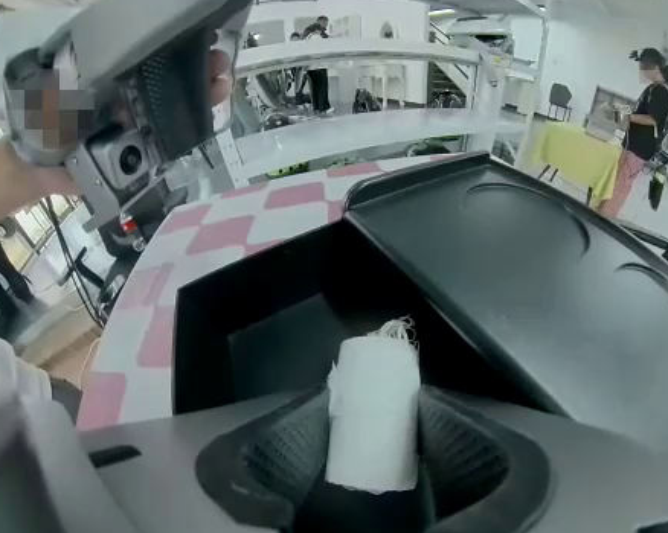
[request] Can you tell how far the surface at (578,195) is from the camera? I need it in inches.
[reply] 60.1 in
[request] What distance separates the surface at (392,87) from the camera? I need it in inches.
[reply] 137.0 in
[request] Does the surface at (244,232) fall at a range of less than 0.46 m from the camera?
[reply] yes
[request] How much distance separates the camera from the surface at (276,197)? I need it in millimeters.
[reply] 297 mm
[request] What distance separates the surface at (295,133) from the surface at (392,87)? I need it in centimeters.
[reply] 375.8 cm
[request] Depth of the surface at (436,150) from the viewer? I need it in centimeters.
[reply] 135.1 cm
